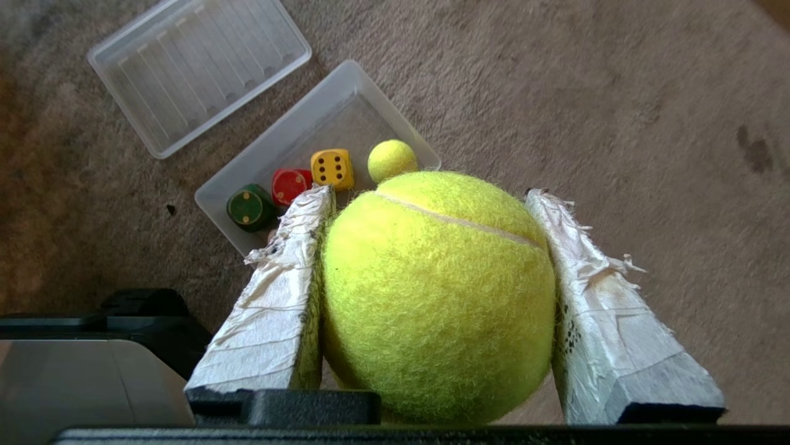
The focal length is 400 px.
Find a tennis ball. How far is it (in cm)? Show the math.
Pixel: (390, 159)
Edges: (368, 166), (413, 151)
Size in pixels = sqrt((413 - 368)**2 + (166 - 151)**2) = 47 px
Actual size ~ 6.1 cm
Depth = focal length * actual size / size in pixels = 400 * 6.1 / 47 = 51.9 cm
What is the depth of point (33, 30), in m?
0.57
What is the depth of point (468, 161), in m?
0.56
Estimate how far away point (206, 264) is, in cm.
56.7
